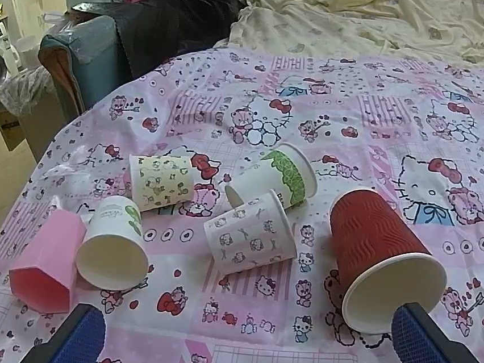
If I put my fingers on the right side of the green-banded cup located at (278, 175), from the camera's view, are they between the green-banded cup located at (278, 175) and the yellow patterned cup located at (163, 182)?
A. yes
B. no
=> B.
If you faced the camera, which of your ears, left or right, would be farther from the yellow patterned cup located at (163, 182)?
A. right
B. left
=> B.
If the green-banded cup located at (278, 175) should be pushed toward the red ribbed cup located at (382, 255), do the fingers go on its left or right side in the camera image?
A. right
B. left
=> B.
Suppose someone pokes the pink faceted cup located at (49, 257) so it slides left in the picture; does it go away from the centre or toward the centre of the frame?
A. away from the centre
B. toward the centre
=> A.
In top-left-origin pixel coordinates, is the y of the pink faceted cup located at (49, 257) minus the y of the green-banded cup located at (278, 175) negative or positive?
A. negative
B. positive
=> B.
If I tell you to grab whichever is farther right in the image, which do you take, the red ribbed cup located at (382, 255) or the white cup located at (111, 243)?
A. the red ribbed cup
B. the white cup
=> A.
